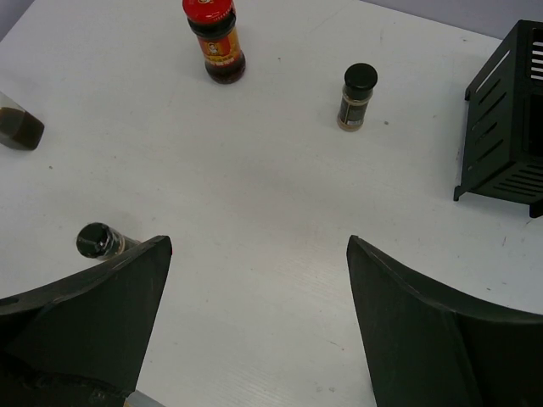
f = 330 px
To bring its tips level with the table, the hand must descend 30.4 cm.
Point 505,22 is 2.4 cm above the table.
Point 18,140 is 3.0 cm above the table.
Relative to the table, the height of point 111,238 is 10.0 cm.
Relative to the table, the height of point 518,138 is 12.6 cm.
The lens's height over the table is 45.0 cm.
